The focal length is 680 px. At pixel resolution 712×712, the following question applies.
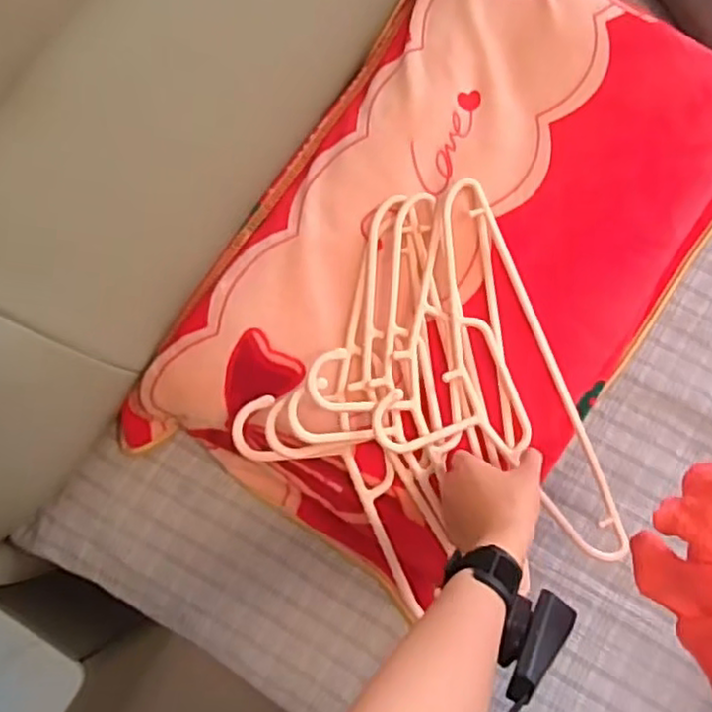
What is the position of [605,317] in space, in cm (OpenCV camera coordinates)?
(25.2, -4.1, 65.9)

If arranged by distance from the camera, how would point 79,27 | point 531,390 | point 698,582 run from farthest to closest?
point 531,390, point 79,27, point 698,582

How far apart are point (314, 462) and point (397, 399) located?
103mm

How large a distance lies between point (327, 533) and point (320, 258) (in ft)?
0.93

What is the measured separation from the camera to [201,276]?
28.05 inches

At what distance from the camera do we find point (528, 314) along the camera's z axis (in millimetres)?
654

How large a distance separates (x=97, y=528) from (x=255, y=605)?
0.18 meters

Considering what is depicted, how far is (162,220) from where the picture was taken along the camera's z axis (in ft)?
2.18

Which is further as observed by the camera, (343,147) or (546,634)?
(343,147)

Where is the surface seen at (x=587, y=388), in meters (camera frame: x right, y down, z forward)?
(0.235, 0.030, 0.668)

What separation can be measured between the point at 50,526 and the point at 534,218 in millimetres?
594

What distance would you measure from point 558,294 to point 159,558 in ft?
1.58

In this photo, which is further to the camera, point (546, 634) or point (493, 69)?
point (493, 69)

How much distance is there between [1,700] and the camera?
0.76m

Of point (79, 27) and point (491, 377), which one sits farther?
point (491, 377)

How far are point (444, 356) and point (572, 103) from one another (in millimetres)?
295

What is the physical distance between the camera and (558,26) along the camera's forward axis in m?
0.67

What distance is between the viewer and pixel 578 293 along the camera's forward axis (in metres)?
0.65

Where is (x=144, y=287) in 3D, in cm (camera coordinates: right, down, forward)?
(-19.8, -6.9, 67.4)

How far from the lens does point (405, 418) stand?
62.9cm

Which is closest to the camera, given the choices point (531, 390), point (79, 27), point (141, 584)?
point (79, 27)

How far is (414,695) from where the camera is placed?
1.162 ft

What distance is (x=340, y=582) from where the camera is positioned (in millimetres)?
722
